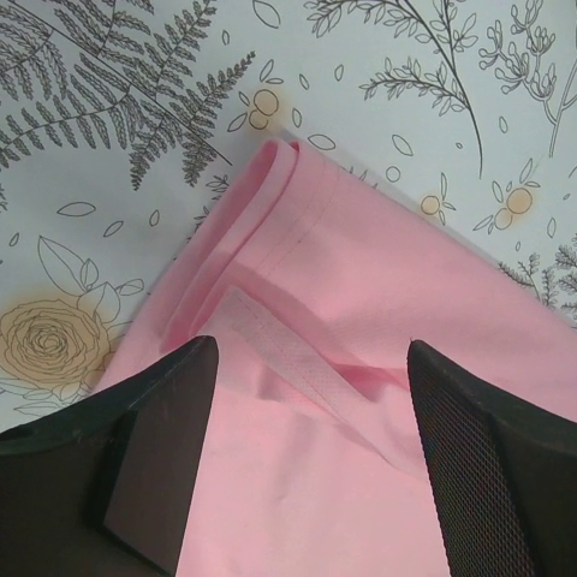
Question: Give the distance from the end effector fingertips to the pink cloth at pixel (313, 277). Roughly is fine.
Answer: About 5 cm straight-line.

